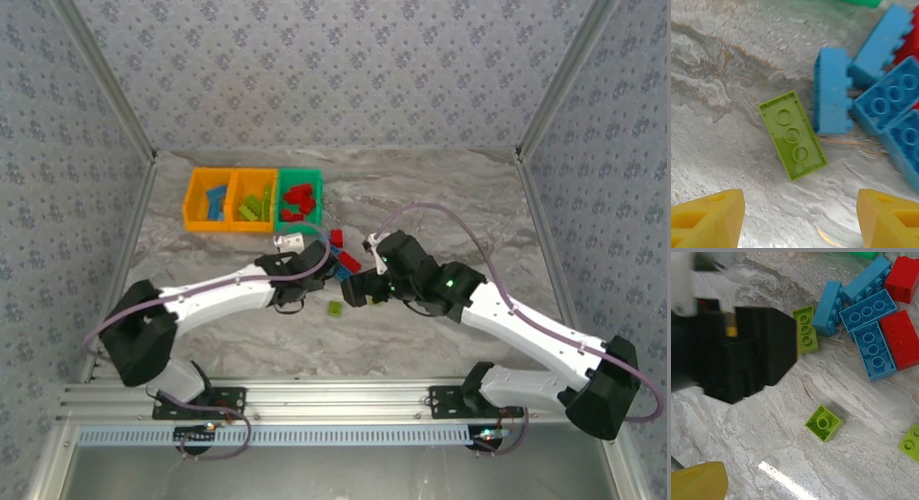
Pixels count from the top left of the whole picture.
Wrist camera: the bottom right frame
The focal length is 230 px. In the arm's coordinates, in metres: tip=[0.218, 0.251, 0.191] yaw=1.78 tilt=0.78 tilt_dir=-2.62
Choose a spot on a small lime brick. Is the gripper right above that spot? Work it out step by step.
Small lime brick: pixel (824, 423)
Where the gripper would land: (874, 458)
Offset right in the image ≈ -0.054 m
Offset up in the image ≈ 0.040 m
Image right, in the arm's axes = (cos(yaw), sin(yaw)) = (cos(1.78), sin(1.78)) = (-0.208, 0.978)
Image up, in the arm's axes = (-sin(yaw), cos(yaw)) = (-0.978, -0.208)
Move = offset right × image right + offset up × image up = -0.054 × (-0.208, 0.978) + 0.040 × (-0.978, -0.208) = (-0.028, -0.061) m
Target = tip + move = (0.218, 0.251) + (-0.028, -0.061) = (0.190, 0.190) m
Distance to move = √((-0.028)² + (-0.061)²) = 0.067 m
Lined up (within 0.02 m)? 0.067 ≥ 0.02, so no
